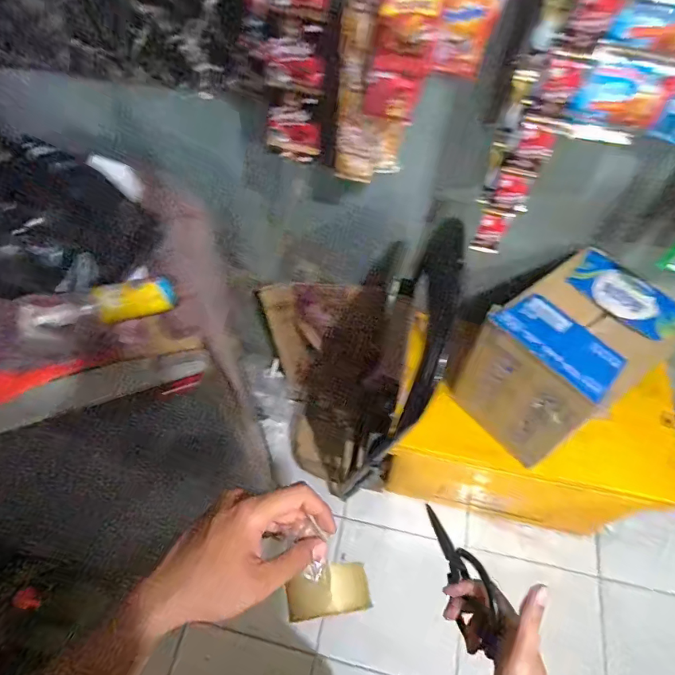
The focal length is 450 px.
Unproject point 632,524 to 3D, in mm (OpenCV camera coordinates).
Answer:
(1002, 648, 1542)

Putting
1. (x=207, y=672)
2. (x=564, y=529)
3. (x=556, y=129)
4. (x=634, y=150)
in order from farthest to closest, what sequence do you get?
(x=564, y=529), (x=207, y=672), (x=634, y=150), (x=556, y=129)

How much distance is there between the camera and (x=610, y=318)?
3.165 feet

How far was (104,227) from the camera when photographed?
2.226ft

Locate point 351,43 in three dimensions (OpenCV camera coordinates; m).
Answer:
(0.018, -0.451, 0.745)

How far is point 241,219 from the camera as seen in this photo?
1295mm

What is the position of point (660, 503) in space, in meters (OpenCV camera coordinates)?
(0.867, 0.455, 1.225)

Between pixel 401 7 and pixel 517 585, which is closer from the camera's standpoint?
pixel 401 7

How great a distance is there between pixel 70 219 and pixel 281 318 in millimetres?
892

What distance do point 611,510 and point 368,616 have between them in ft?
2.53

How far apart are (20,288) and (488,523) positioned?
1.42 m

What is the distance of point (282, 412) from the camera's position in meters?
1.66

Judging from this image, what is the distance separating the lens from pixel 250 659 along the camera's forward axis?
1.25m

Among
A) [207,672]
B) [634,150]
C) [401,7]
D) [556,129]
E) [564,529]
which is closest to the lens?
[401,7]

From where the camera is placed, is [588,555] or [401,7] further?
[588,555]

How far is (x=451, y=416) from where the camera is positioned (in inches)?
58.96

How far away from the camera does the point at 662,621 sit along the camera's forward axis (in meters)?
1.28

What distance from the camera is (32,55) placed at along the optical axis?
0.96 meters

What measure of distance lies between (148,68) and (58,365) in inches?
28.55

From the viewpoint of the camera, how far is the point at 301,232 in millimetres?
1334

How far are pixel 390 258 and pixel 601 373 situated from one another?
650mm

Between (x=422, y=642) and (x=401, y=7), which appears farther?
(x=422, y=642)

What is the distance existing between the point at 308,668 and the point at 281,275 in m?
1.17
